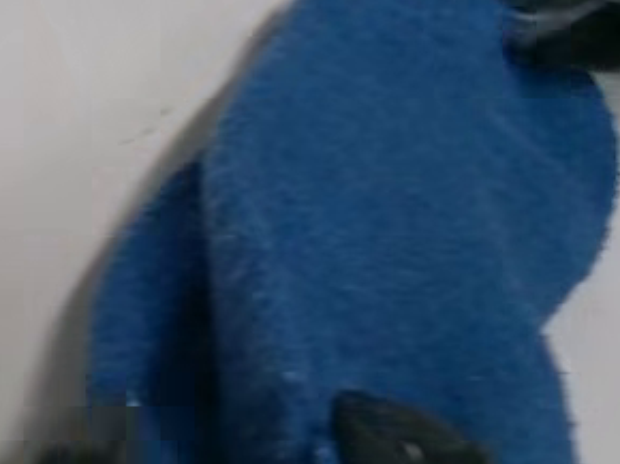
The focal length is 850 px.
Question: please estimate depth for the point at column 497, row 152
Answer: 175 millimetres

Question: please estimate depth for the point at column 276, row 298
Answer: 109 millimetres

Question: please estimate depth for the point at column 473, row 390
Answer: 125 millimetres

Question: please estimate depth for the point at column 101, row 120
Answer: 153 millimetres

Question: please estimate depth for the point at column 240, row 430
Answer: 102 millimetres

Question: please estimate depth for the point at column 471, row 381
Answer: 126 millimetres

